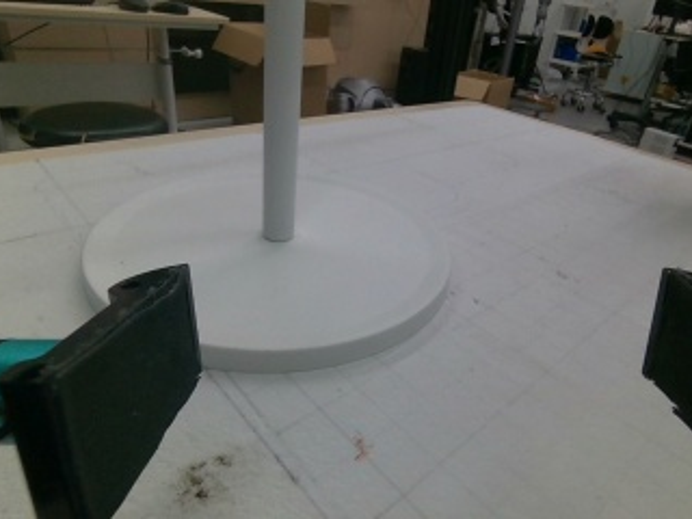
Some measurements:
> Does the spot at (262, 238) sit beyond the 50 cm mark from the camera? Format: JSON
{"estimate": false}
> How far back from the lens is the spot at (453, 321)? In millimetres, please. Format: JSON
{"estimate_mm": 248}
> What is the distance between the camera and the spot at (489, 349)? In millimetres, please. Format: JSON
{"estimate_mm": 230}
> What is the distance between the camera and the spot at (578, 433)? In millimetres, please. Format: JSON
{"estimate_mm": 187}
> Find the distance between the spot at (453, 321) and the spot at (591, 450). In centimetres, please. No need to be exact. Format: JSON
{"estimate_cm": 9}
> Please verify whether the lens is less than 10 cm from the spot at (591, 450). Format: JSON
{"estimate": false}
